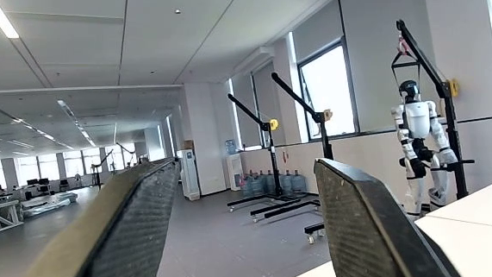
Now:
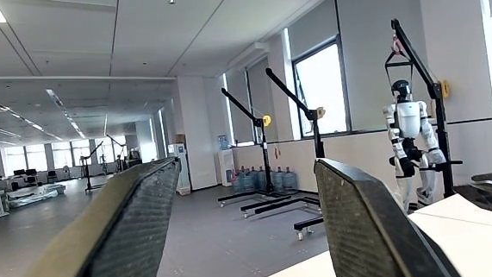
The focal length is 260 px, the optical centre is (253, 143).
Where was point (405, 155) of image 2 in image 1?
[415, 156]
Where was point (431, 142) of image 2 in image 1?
[441, 142]
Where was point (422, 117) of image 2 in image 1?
[431, 117]
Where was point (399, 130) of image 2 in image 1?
[408, 131]
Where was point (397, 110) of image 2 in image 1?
[406, 110]
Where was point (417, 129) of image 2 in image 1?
[427, 129]
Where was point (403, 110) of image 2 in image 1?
[412, 111]
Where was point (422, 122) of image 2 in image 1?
[432, 121]
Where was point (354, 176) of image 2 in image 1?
on the gripper
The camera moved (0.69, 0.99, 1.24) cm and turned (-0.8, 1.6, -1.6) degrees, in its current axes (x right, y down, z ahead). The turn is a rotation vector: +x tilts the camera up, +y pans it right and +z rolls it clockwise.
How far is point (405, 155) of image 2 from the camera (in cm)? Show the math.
Match in image 1: (415, 156)
Lens distortion: small
Corrected for the turn = (415, 156) rotated by (0.8, -1.6, 1.6) degrees = (405, 157)
Parallax in y = 157 - 155 = 2 px, too small to triangulate
Depth by eye ≈ 188.4 cm
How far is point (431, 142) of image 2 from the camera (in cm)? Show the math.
Match in image 1: (441, 142)
Lens distortion: small
Corrected for the turn = (441, 142) rotated by (0.8, -1.6, 1.6) degrees = (430, 143)
Parallax in x = 430 - 431 = -1 px, too small to triangulate
Depth by eye ≈ 190.2 cm
